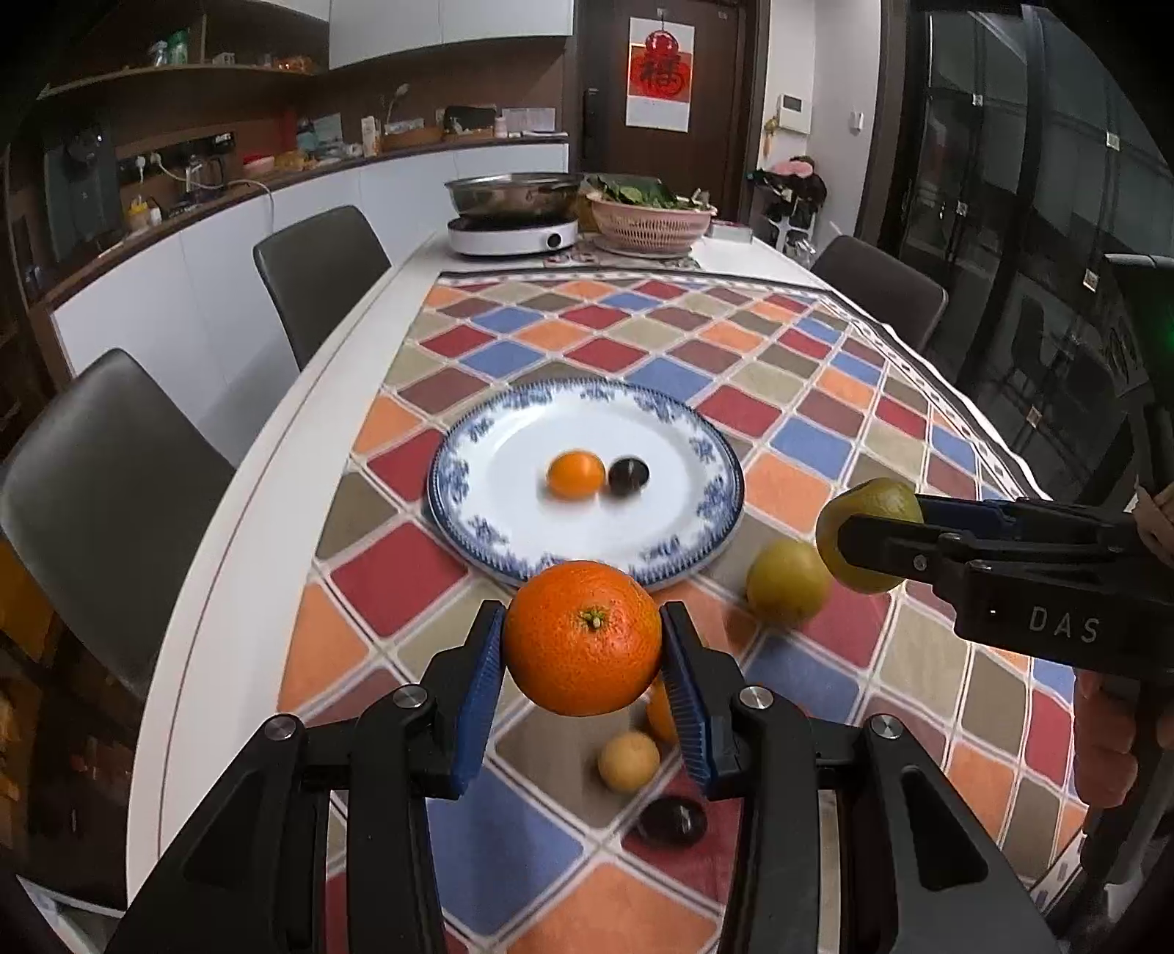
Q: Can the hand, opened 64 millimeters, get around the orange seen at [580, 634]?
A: yes
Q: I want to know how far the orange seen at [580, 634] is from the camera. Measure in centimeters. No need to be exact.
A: approx. 10 centimeters
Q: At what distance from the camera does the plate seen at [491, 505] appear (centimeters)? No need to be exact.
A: approx. 29 centimeters
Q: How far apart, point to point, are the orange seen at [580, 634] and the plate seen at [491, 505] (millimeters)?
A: approx. 208 millimeters
